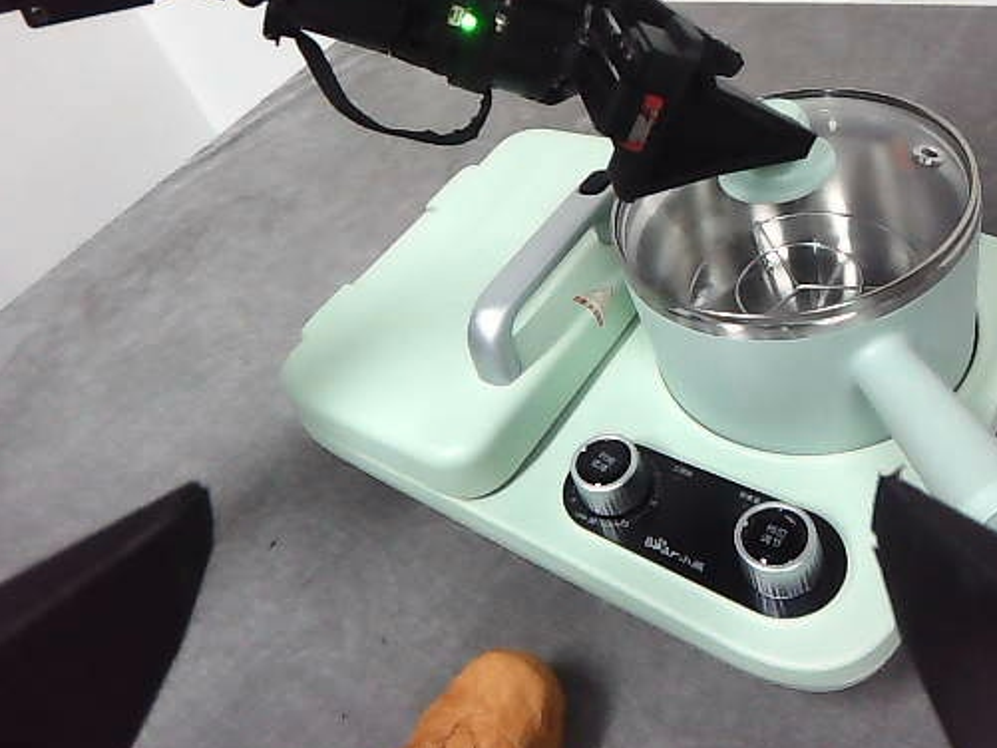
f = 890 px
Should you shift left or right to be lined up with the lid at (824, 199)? right
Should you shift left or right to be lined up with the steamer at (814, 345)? right
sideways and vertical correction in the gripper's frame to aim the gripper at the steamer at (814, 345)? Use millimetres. 107 millimetres right; 75 millimetres down
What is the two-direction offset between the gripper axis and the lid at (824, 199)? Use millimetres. 126 millimetres right; 34 millimetres down
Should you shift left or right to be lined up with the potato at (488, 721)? left
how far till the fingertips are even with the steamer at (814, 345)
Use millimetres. 218 millimetres
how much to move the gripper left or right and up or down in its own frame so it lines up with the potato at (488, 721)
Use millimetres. 23 millimetres left; 229 millimetres down
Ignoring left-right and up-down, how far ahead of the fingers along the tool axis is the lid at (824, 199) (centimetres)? 28.4 centimetres
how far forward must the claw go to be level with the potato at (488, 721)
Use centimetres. 18.0 centimetres
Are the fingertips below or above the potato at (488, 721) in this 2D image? above
